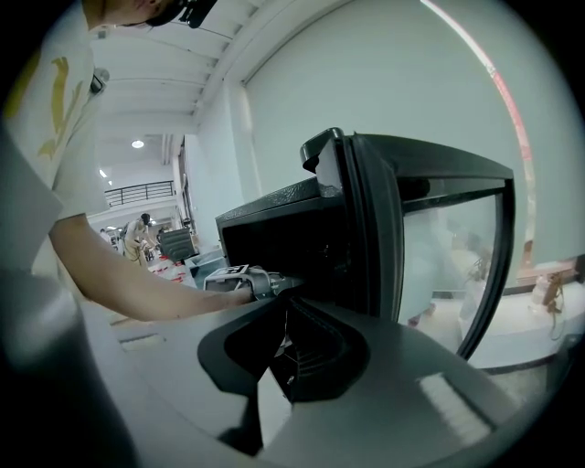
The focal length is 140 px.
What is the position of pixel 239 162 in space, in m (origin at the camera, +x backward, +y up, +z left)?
(-1.004, 0.562, 0.433)

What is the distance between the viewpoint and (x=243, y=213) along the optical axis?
228mm

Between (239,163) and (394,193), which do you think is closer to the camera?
(394,193)

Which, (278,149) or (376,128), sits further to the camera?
(278,149)

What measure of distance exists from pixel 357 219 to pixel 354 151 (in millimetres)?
27

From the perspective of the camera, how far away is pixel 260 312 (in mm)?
78

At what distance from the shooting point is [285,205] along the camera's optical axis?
0.15 m

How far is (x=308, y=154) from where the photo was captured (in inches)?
3.13

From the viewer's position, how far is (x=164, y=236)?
1558 mm

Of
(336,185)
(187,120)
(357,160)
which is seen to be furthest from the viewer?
(187,120)

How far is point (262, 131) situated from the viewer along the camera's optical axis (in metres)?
0.99

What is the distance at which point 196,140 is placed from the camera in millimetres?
1629

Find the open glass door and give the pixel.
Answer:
(458, 237)

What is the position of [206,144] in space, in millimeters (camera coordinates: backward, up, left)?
(-1380, 1080, 1073)

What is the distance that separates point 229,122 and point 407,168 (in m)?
1.42

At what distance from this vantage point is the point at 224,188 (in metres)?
1.23

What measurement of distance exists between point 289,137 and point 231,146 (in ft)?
1.70

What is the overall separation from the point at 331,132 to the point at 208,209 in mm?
1962
